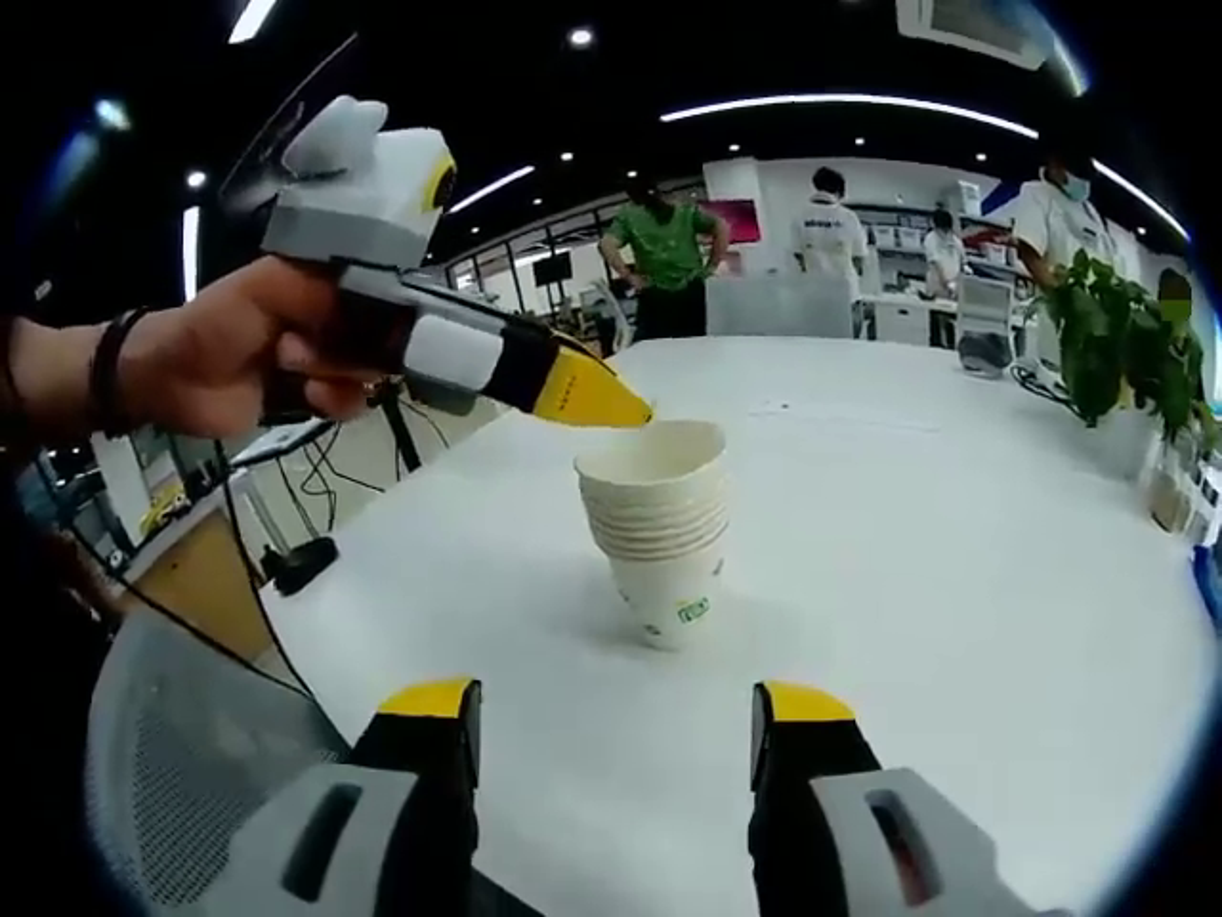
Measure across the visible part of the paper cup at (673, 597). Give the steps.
Physical span ≈ 5.2 cm
Edge pixels: (629, 607), (719, 587)
Apparent span = √((719 - 629)² + (607 - 587)²) = 92 px
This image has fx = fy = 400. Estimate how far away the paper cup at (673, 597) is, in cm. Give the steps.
Distance = focal length × physical span / apparent span = 400 × 5.2 / 92 = 22.6 cm
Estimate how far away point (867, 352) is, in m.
0.750
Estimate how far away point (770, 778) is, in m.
0.062
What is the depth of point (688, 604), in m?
0.212
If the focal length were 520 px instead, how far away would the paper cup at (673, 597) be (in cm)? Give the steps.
Distance = focal length × physical span / apparent span = 520 × 5.2 / 92 = 29.4 cm
